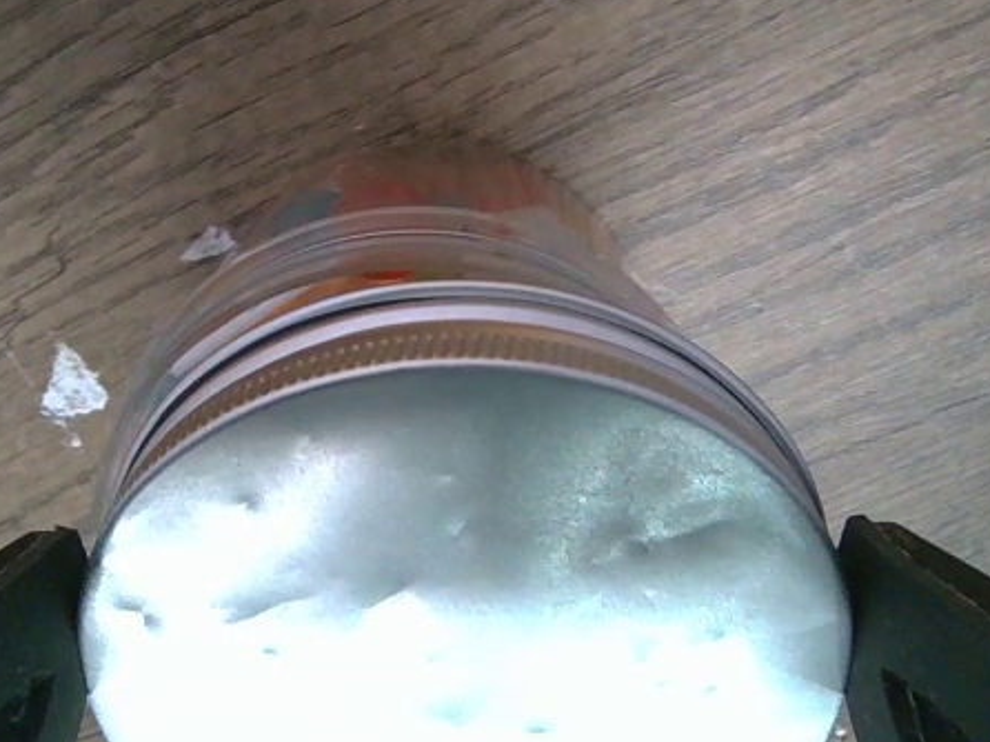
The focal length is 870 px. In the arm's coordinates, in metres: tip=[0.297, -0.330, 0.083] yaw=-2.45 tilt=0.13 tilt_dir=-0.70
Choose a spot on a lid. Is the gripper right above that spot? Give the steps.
Lid: at (442, 574)
Where the gripper would land: (465, 578)
Gap right in the image ≈ -0.002 m
Gap up in the image ≈ 0.005 m
Image right, in the arm's axes = (cos(yaw), sin(yaw)) = (cos(-2.45), sin(-2.45)) = (-0.770, -0.638)
Image up, in the arm's axes = (-sin(yaw), cos(yaw)) = (0.638, -0.770)
Move = gap right · image right + gap up · image up = -0.002 · (-0.770, -0.638) + 0.005 · (0.638, -0.770) = (0.005, -0.003) m
New position = tip + move = (0.297, -0.330) + (0.005, -0.003) = (0.302, -0.333) m
Distance to move = √(0.005² + (-0.003)²) = 0.006 m
Lined up (within 0.02 m)? 0.006 < 0.02, so yes
